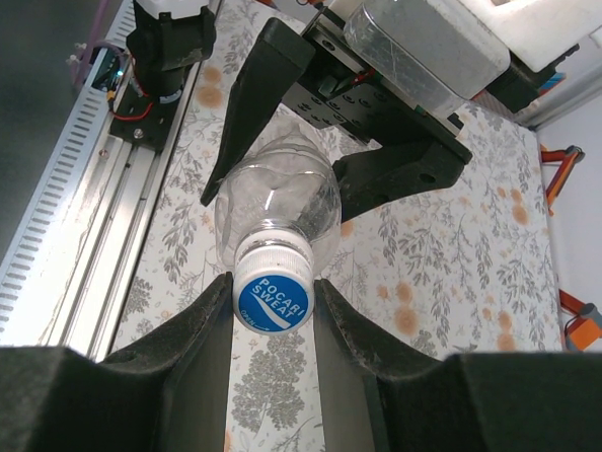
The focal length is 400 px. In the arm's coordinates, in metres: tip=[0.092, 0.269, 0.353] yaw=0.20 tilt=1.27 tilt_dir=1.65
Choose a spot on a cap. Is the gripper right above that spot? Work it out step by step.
Cap: pixel (274, 295)
Where the gripper would land: (275, 286)
Offset right in the image ≈ -0.003 m
Offset up in the image ≈ -0.005 m
Image right, in the arm's axes = (cos(yaw), sin(yaw)) = (cos(0.20), sin(0.20)) = (0.980, 0.199)
Image up, in the arm's axes = (-sin(yaw), cos(yaw)) = (-0.199, 0.980)
Move = offset right · image right + offset up · image up = -0.003 · (0.980, 0.199) + (-0.005) · (-0.199, 0.980) = (-0.002, -0.005) m
New position = tip + move = (0.092, 0.269) + (-0.002, -0.005) = (0.090, 0.264) m
Distance to move = √((-0.002)² + (-0.005)²) = 0.005 m
Lined up (within 0.02 m)? 0.005 < 0.02, so yes
